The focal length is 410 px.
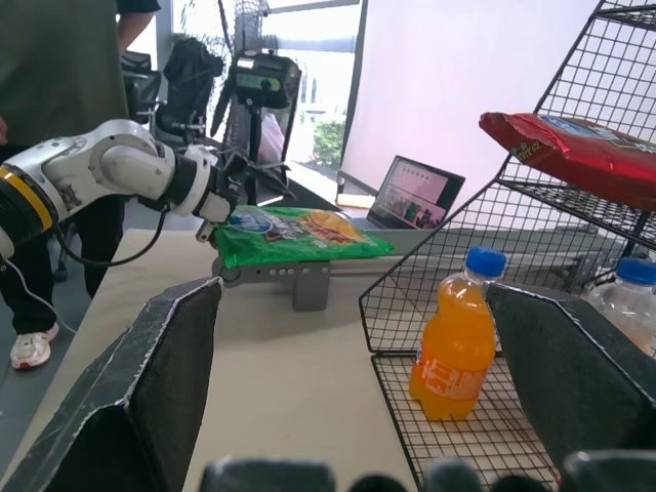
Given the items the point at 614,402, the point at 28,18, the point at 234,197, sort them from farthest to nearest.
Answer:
the point at 28,18
the point at 234,197
the point at 614,402

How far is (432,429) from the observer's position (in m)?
0.355

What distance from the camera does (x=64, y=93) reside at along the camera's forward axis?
3.023 ft

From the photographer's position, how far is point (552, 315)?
3.03 inches

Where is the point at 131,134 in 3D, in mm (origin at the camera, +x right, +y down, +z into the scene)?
(-175, -99, 371)

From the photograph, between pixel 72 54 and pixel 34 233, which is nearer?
pixel 34 233

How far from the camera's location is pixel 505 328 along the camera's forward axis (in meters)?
0.093

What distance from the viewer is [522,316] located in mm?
87

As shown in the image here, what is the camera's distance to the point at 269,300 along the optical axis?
1.719 feet

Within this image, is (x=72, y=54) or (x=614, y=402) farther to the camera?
(x=72, y=54)

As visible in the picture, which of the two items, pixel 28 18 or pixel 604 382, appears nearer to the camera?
pixel 604 382

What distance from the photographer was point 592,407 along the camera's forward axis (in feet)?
0.217

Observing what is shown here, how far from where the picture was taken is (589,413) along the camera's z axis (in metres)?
0.067

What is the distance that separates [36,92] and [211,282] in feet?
3.520

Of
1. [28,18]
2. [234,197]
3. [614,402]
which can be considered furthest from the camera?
[28,18]

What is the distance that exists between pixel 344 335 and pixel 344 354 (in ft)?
0.110

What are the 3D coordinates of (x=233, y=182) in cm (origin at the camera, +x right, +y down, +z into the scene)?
(-9.7, -6.4, 43.8)

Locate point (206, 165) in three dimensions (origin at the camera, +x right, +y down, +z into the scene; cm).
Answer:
(-12.0, -7.9, 41.8)

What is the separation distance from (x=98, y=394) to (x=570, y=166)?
268 millimetres

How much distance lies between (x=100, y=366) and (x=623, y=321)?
0.368 meters

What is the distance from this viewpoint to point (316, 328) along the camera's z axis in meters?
0.480

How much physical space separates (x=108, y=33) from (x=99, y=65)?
7.7 cm

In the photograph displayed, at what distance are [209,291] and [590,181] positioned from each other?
0.244 m
